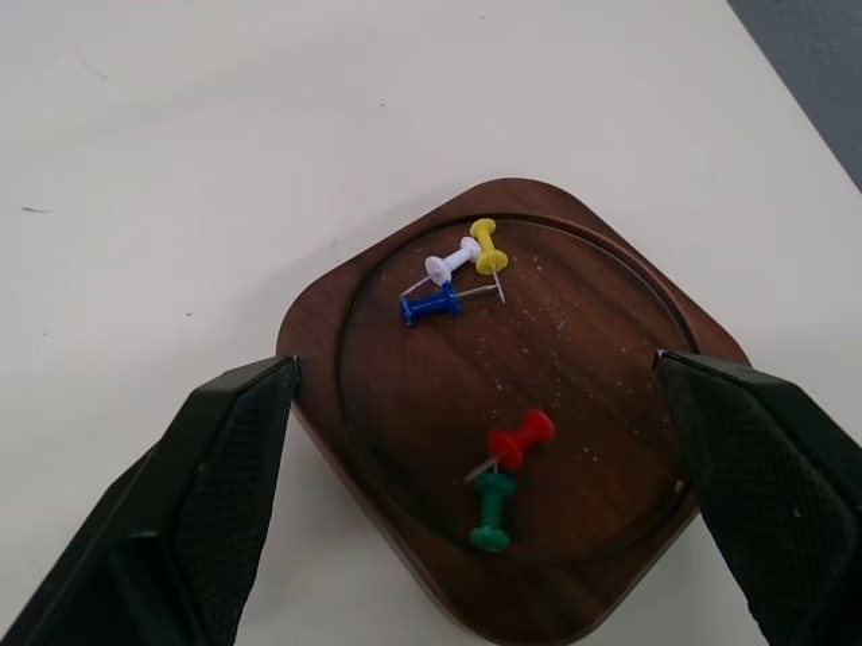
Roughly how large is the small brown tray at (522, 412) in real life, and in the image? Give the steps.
Physical size ~ 9.2 cm
Edge pixels: (354, 258), (668, 546)
Size in pixels = sqrt((668 - 354)**2 + (546 - 258)**2) = 426 px
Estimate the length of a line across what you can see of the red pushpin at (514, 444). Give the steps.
Physical size ~ 1.9 cm
Edge pixels: (474, 468), (552, 423)
Size in pixels = sqrt((552 - 474)**2 + (468 - 423)**2) = 90 px
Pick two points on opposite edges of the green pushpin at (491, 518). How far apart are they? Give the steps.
Physical size ~ 1.4 cm
Edge pixels: (489, 551), (496, 473)
Size in pixels = sqrt((496 - 489)**2 + (551 - 473)**2) = 78 px
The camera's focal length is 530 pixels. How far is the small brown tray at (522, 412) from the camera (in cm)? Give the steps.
Depth = focal length * physical size / size in pixels = 530 * 9.2 / 426 = 11.4 cm
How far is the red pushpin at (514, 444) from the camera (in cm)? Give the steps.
Depth = focal length * physical size / size in pixels = 530 * 1.9 / 90 = 11.2 cm
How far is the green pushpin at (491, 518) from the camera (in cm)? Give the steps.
Depth = focal length * physical size / size in pixels = 530 * 1.4 / 78 = 9.5 cm
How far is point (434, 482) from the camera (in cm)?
11.2
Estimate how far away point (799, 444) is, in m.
0.07
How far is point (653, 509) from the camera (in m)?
0.11
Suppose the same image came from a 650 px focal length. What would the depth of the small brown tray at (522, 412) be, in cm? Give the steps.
Depth = focal length * physical size / size in pixels = 650 * 9.2 / 426 = 14.0 cm
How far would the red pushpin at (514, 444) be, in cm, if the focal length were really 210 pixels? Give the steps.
Depth = focal length * physical size / size in pixels = 210 * 1.9 / 90 = 4.4 cm
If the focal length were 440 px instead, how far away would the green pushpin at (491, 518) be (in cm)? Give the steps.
Depth = focal length * physical size / size in pixels = 440 * 1.4 / 78 = 7.9 cm
